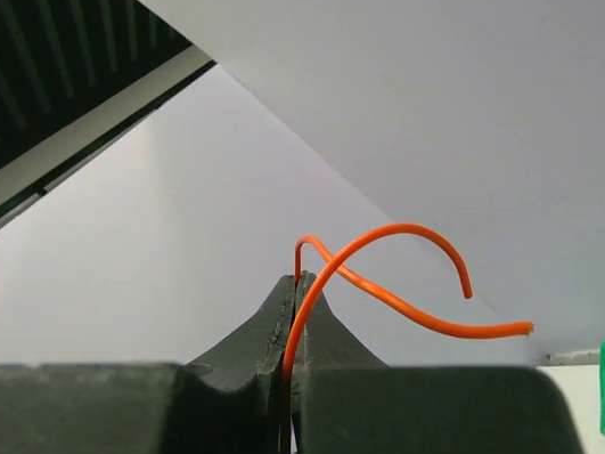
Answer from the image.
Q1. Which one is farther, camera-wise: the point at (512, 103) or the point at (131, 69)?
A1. The point at (131, 69).

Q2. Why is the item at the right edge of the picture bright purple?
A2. It isn't purple; it's green.

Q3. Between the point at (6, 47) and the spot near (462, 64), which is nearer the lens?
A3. The spot near (462, 64).

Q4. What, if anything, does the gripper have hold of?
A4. A bendy orange cord or wire

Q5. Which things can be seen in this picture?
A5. Dark gripper fingers, a looped orange cord, pale wall-like surfaces, a dark ridged area at the top left and a bit of something green at the right edge.

